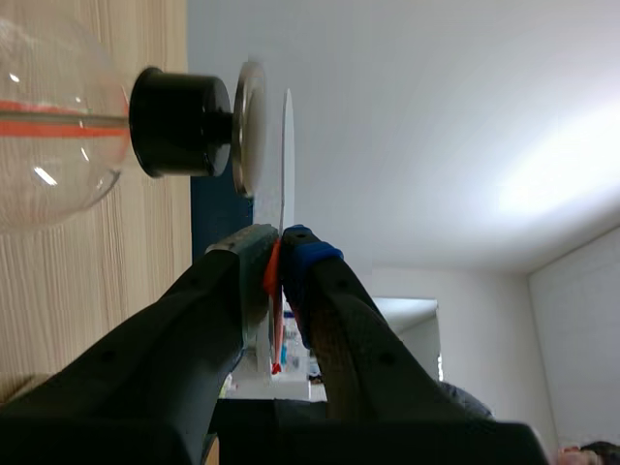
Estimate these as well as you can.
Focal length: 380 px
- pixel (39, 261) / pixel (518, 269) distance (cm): 276
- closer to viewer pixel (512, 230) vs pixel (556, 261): pixel (512, 230)
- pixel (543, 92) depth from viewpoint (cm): 117
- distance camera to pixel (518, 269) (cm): 252
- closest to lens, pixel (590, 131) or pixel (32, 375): pixel (32, 375)
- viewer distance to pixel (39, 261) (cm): 24
